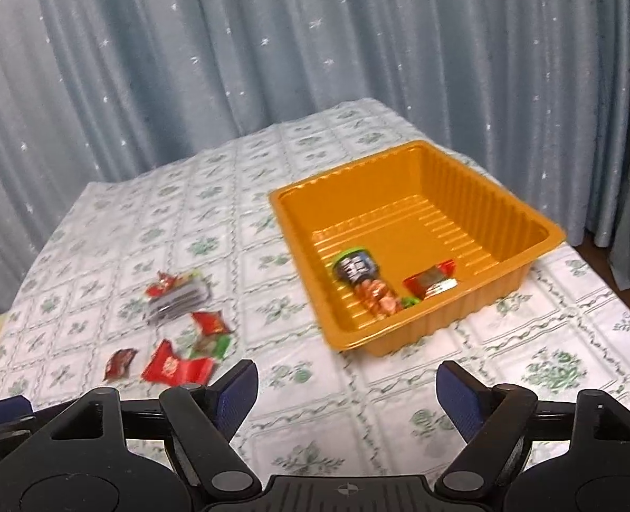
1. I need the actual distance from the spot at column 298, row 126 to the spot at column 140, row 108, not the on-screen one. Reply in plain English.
The distance from the spot at column 298, row 126 to the spot at column 140, row 108 is 434 millimetres.
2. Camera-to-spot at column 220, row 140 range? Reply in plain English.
The distance between the lens and the spot at column 220, row 140 is 933 millimetres.
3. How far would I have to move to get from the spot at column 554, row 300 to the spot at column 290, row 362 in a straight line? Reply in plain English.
Between the spot at column 554, row 300 and the spot at column 290, row 362, the distance is 252 millimetres.
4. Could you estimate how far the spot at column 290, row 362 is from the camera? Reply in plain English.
The spot at column 290, row 362 lies at roughly 351 millimetres from the camera.
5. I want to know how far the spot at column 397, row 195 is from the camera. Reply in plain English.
From the viewpoint of this photo, the spot at column 397, row 195 is 511 millimetres away.
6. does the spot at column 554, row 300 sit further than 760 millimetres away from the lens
No.
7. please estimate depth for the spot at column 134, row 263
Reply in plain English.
The spot at column 134, row 263 sits 577 millimetres from the camera.
